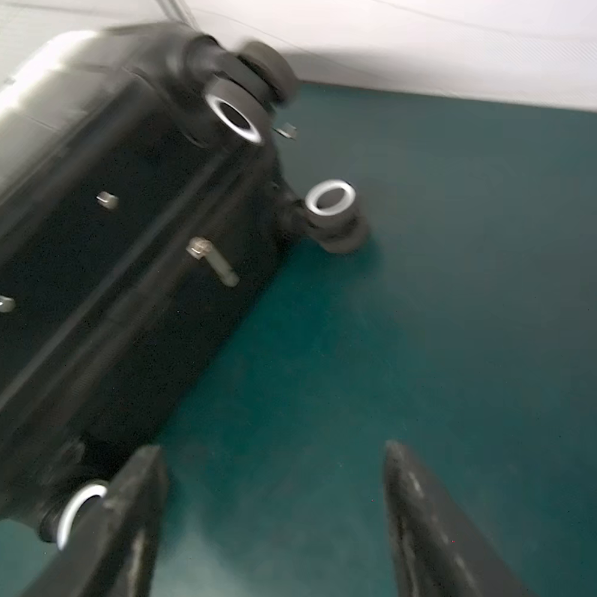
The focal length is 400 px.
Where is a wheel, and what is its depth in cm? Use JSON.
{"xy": [259, 54], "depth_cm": 33.1}
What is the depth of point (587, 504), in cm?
23.3
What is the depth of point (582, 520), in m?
0.230
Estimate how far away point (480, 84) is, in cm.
46.6
